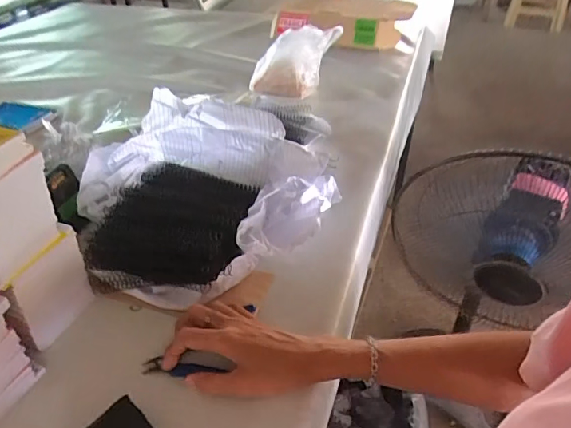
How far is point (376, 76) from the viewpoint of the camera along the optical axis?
3.034 feet

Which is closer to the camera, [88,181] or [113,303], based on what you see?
[113,303]

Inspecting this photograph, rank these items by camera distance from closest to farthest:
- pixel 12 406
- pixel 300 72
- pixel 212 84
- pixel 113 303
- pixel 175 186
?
pixel 12 406
pixel 113 303
pixel 175 186
pixel 300 72
pixel 212 84

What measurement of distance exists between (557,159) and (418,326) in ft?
2.841

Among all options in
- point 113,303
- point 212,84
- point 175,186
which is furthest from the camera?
point 212,84

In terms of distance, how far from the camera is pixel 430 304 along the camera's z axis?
1381mm

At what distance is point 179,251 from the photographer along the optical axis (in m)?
0.493

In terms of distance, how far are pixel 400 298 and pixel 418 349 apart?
3.632ft

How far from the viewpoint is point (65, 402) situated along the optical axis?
1.404 feet

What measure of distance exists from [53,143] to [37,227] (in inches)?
9.93

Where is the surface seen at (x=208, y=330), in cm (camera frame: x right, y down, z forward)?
(-7.3, 11.0, 41.8)

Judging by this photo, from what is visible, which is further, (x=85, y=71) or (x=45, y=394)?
(x=85, y=71)

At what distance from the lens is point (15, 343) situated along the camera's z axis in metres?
0.420

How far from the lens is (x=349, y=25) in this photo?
977 mm

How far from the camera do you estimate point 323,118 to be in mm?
797

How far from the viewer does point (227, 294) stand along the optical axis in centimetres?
49.8

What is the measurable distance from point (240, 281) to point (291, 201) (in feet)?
0.368

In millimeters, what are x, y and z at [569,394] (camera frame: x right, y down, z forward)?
(168, 106, 264)

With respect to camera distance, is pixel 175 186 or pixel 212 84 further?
pixel 212 84

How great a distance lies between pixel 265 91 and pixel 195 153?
31.9 centimetres

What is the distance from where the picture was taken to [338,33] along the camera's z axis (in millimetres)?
846

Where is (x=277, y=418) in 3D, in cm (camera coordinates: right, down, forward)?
(-0.7, 18.6, 40.5)

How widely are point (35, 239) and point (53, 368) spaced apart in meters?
0.132
